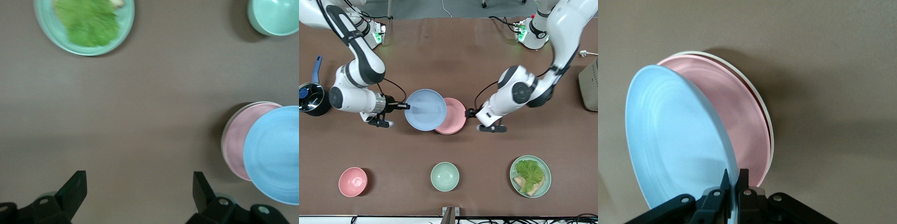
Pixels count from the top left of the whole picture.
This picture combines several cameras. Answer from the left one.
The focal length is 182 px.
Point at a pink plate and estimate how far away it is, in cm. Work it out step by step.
Location: (236, 145)
Endpoints: (231, 169), (258, 101)
Size in the image = √((258 − 231)² + (169 − 101)²) = 73 px
Actual size ≈ 18.1 cm
Distance = focal length × actual size / size in the image = 182 × 18.1 / 73 = 45.1 cm
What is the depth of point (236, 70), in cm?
44.9
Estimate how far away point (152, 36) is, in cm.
42.2
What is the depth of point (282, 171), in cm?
37.9
